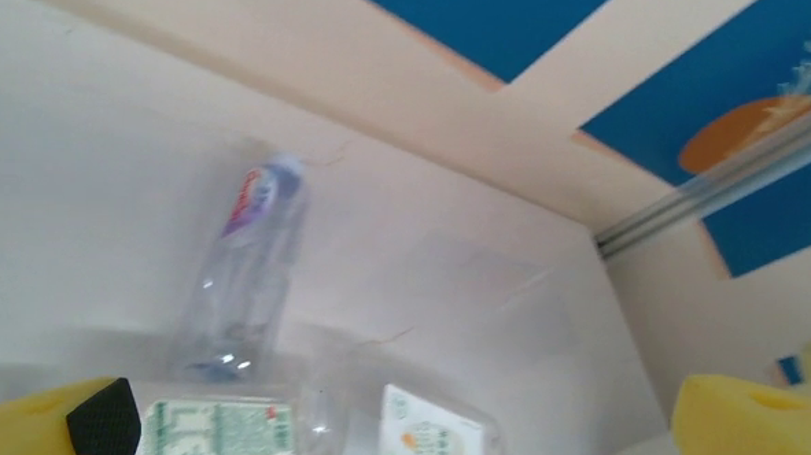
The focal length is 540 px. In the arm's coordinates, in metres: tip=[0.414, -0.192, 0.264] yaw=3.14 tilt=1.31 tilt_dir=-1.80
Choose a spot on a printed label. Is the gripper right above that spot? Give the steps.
Printed label: pixel (428, 447)
Spot straight below the gripper: below the image
Error right in the image ~ 0.180 m
Error up in the image ~ 0.087 m
Image right, in the arm's axes = (cos(yaw), sin(yaw)) = (cos(3.14), sin(3.14)) = (-1.000, 0.002)
Image up, in the arm's axes = (-sin(yaw), cos(yaw)) = (-0.002, -1.000)
Move = error right * image right + error up * image up = 0.180 * (-1.000, 0.002) + 0.087 * (-0.002, -1.000) = (-0.180, -0.087) m
Target = tip + move = (0.414, -0.192) + (-0.180, -0.087) = (0.234, -0.279) m
Distance to move = sqrt((-0.180)**2 + (-0.087)**2) = 0.200 m
Lined up (within 0.02 m)? 0.200 >= 0.02, so no
